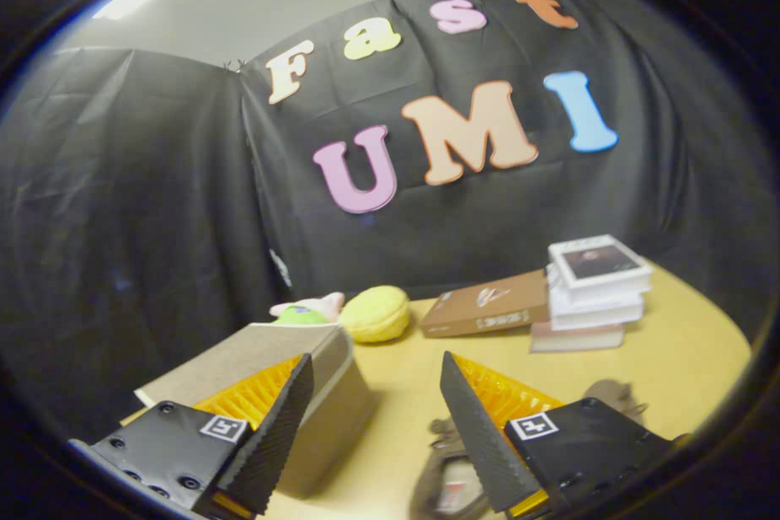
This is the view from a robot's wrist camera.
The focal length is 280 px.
How much is the width of the yellow ball? Use a full sentence. -> The yellow ball is roughly 15.3 centimetres across.
how far away is the brown storage box at (499, 304) from the camera in this shot
Use a full sentence. -> Along the camera's viewing axis, the brown storage box at (499, 304) is 49.1 centimetres out.
